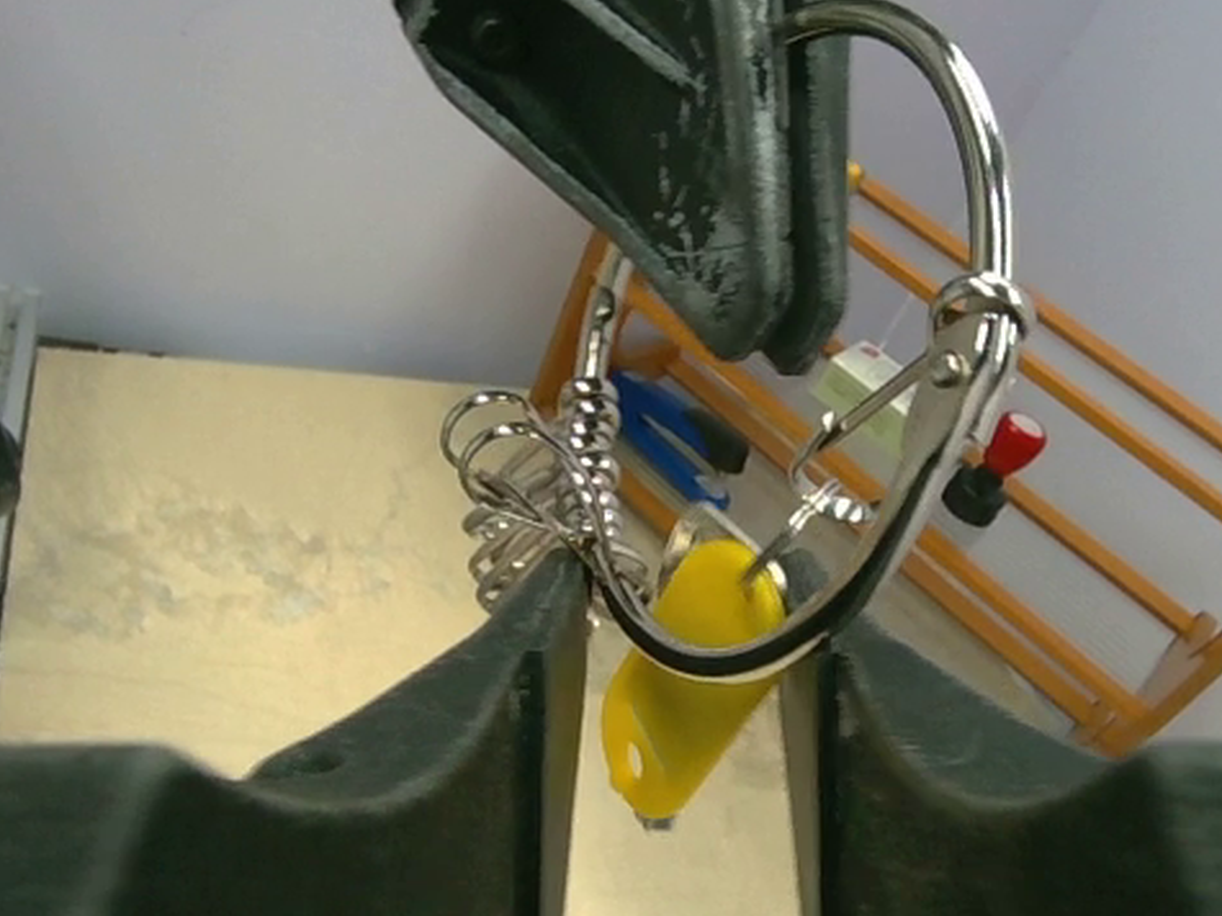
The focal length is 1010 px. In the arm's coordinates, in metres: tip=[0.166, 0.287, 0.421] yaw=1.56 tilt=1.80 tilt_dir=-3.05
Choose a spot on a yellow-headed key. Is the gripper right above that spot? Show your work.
Yellow-headed key: at (683, 693)
Spot straight below the gripper: (683, 568)
Error right in the image ≈ 0.003 m
Error up in the image ≈ -0.018 m
Image right, in the arm's axes = (cos(yaw), sin(yaw)) = (cos(1.56), sin(1.56)) = (0.011, 1.000)
Image up, in the arm's axes = (-sin(yaw), cos(yaw)) = (-1.000, 0.011)
Move = error right × image right + error up × image up = 0.003 × (0.011, 1.000) + (-0.018) × (-1.000, 0.011) = (0.018, 0.003) m
Goal = tip + move = (0.166, 0.287) + (0.018, 0.003) = (0.184, 0.290) m
Distance to move = √(0.018² + 0.003²) = 0.018 m
Lined up (within 0.02 m)? 0.018 < 0.02, so yes
